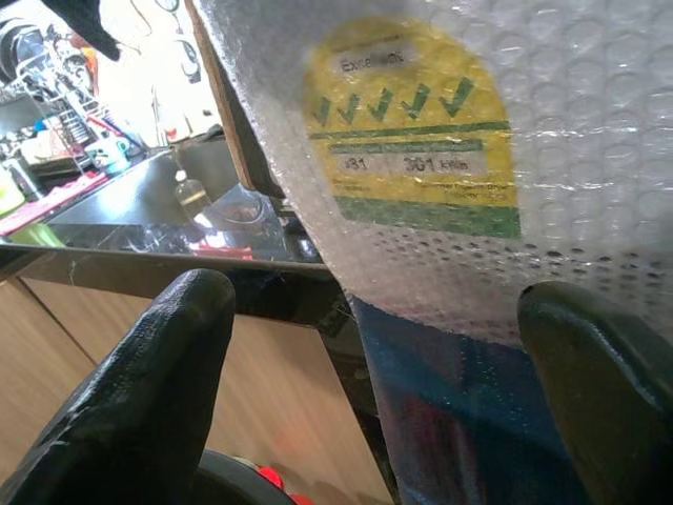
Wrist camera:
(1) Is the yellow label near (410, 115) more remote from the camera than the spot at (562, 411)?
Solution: Yes
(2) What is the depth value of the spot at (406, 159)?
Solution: About 143 mm
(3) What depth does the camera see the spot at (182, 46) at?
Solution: About 1104 mm
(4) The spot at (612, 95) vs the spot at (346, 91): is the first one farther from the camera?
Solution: No
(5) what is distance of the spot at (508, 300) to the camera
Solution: About 165 mm
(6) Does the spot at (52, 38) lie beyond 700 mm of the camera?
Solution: Yes
